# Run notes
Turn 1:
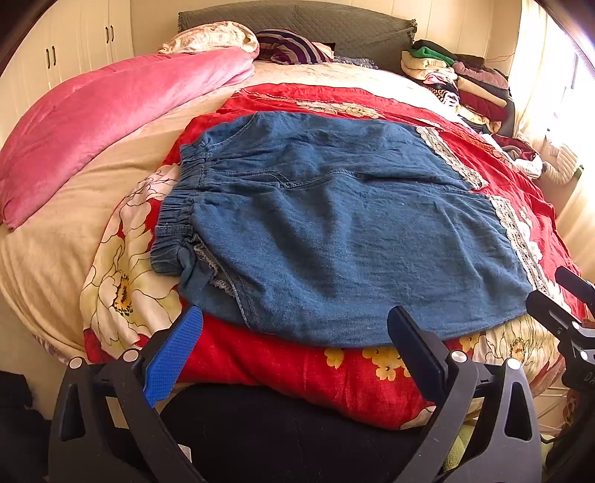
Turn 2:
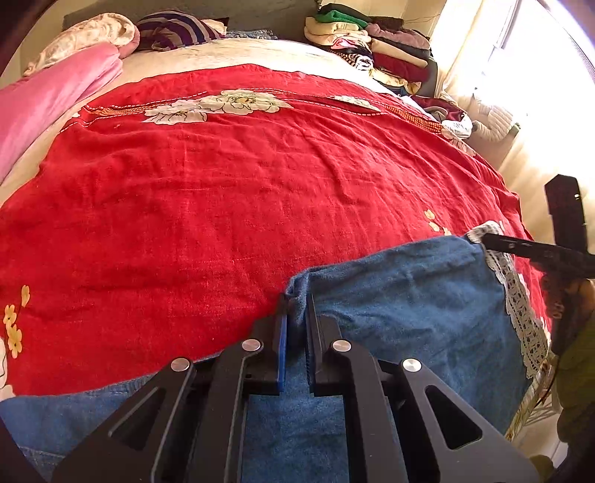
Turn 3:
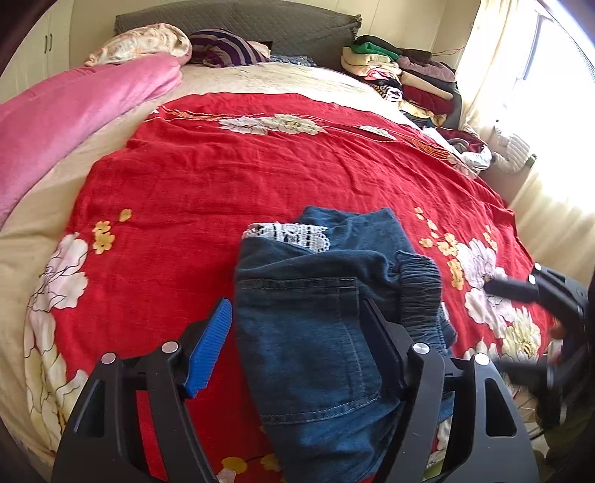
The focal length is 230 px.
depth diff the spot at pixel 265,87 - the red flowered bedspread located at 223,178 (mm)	411
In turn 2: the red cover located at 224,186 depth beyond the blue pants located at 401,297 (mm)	28
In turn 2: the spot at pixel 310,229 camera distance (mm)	164
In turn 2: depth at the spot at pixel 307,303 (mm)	106
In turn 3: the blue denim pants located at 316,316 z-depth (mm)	141
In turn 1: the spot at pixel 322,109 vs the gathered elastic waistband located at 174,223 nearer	gathered elastic waistband located at 174,223
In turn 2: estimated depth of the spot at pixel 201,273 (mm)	127
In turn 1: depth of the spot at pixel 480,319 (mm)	159
